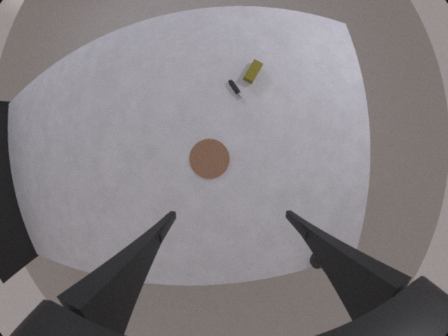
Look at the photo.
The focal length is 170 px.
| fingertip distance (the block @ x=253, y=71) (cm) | 35 |
